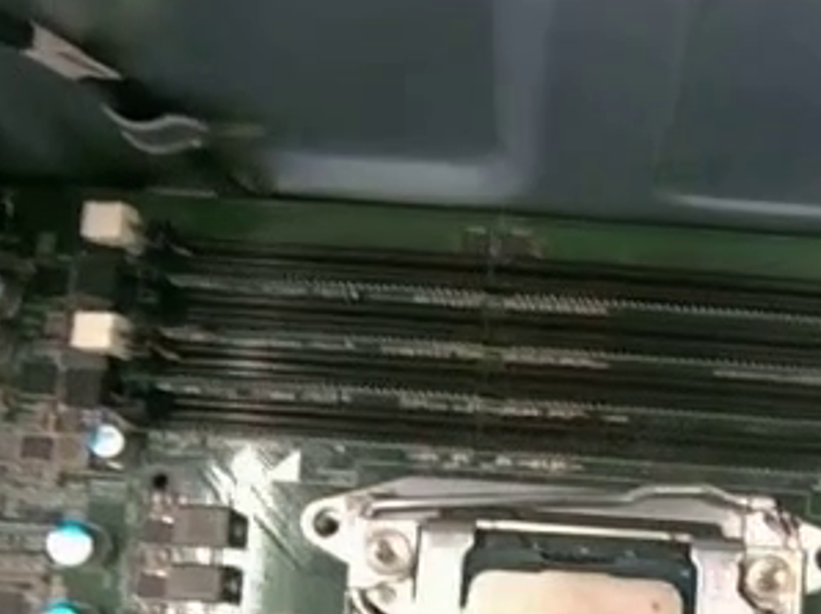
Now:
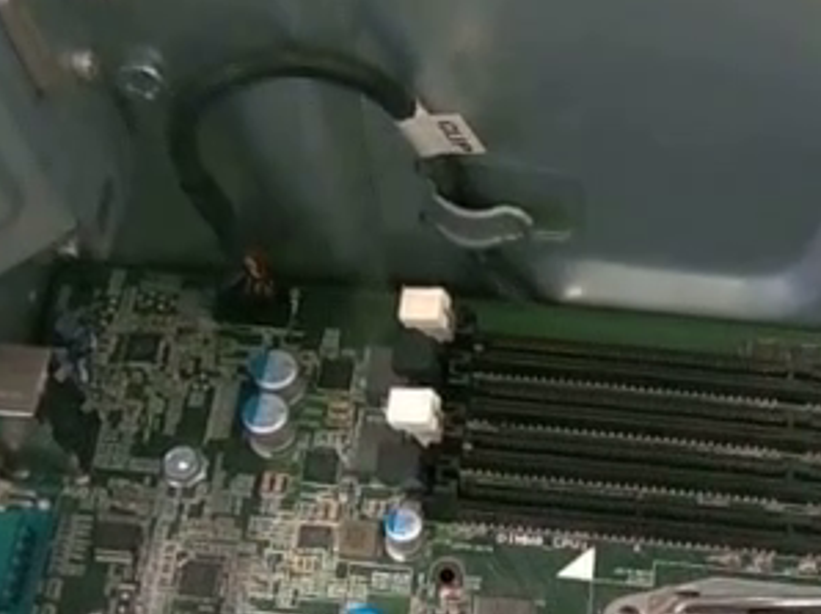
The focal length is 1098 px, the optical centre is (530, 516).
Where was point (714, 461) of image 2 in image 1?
[416, 360]
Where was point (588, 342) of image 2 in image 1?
[294, 241]
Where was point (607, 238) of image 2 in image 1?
[300, 134]
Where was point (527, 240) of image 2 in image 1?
[223, 140]
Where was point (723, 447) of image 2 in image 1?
[426, 345]
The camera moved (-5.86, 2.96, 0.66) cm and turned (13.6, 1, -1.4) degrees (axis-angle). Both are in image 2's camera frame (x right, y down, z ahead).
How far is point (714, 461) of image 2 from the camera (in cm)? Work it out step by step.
In image 1: (416, 360)
Lens distortion: small
With the camera's turn undone = (416, 360) rotated by (-13.6, -1, 1.4) degrees = (398, 619)
Shift in x = 398 − 714 = -316 px
Pixels from centre = 398 − 530 = -132 px
Depth = (focal length × move right − pixels from centre × move ahead) ÷ shift = (1098 × (-5.86) − (-132) × 0.66) ÷ (-316) = (-6434.28 − (-87.12)) ÷ (-316) = -6347.16 ÷ (-316) = 20.1 cm
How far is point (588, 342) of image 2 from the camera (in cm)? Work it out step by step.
In image 1: (294, 241)
Lens distortion: small
With the camera's turn undone = (294, 241) rotated by (-13.6, -1, 1.4) degrees = (285, 501)
Shift in x = 285 − 588 = -303 px
Pixels from centre = 285 − 530 = -245 px
Depth = (focal length × move right − pixels from centre × move ahead) ÷ shift = (1098 × (-5.86) − (-245) × 0.66) ÷ (-303) = (-6434.28 − (-161.7)) ÷ (-303) = -6272.58 ÷ (-303) = 20.7 cm
